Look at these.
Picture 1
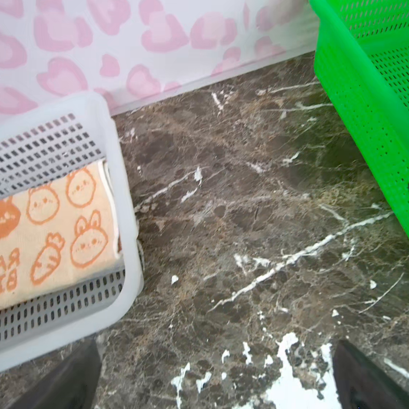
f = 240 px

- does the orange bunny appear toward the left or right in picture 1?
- Left
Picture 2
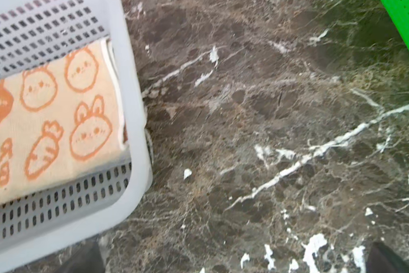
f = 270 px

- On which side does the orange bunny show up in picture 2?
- Left
